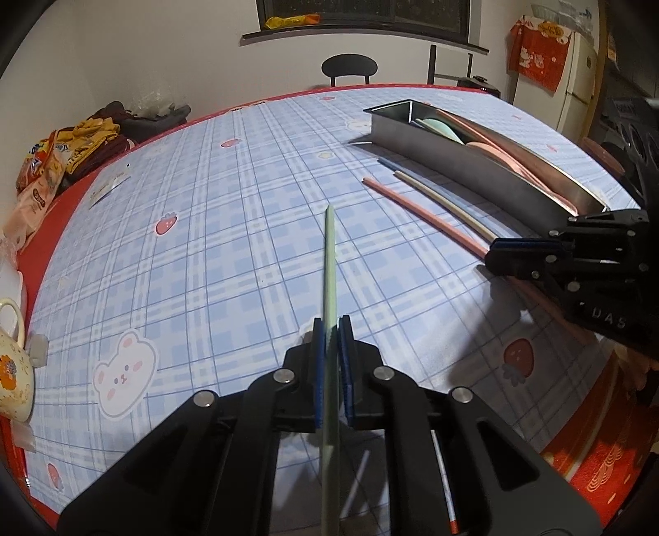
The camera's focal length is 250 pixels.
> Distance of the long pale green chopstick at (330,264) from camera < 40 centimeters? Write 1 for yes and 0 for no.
1
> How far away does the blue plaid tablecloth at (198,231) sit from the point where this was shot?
18.8 centimeters.
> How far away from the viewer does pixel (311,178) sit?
22.2 centimeters.
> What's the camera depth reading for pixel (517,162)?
19.9 centimeters.
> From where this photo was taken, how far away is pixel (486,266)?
14.8 centimeters.
